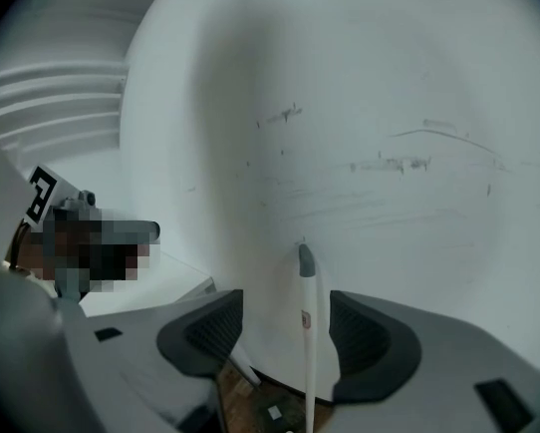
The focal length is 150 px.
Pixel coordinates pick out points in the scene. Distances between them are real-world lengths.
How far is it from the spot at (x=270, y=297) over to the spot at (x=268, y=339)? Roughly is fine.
roughly 20 centimetres
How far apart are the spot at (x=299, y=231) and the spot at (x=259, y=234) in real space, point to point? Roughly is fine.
roughly 8 centimetres
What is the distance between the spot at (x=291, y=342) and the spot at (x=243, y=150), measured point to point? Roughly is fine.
roughly 44 centimetres
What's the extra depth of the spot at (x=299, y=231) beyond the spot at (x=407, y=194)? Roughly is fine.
roughly 9 centimetres
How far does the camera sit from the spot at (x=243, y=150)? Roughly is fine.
roughly 22 centimetres
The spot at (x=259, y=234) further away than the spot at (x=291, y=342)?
no
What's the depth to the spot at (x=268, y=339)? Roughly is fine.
roughly 37 centimetres
